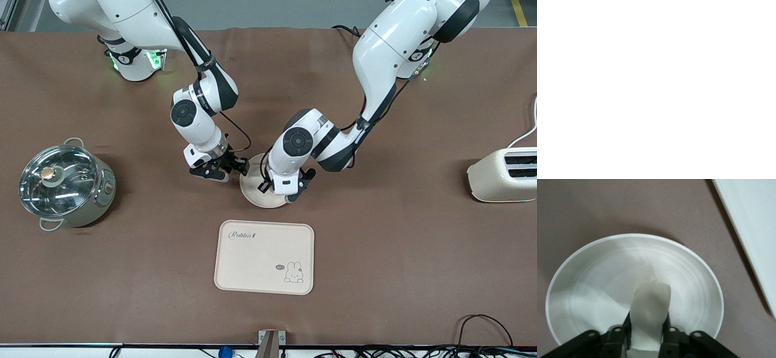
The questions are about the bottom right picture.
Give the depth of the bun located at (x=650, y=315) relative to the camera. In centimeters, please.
13.1

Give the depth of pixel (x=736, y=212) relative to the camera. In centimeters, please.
14.7

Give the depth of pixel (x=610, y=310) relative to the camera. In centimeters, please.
18.2

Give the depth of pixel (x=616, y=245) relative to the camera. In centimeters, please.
14.8

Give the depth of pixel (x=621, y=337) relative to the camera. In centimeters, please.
10.9

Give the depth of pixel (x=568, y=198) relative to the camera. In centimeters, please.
13.9

